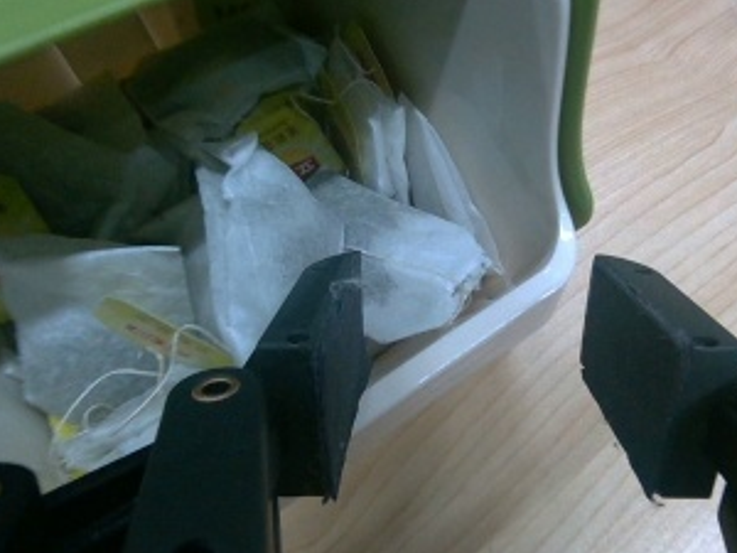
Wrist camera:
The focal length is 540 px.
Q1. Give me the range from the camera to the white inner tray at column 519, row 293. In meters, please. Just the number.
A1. 0.112

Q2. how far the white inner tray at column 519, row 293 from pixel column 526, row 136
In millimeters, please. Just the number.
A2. 34

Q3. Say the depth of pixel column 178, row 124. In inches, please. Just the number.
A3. 6.1

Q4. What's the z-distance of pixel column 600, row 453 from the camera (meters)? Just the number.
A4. 0.153

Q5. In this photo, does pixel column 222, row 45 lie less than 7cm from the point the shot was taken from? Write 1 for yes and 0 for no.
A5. 0

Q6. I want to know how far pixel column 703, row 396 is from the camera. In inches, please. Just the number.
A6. 2.7

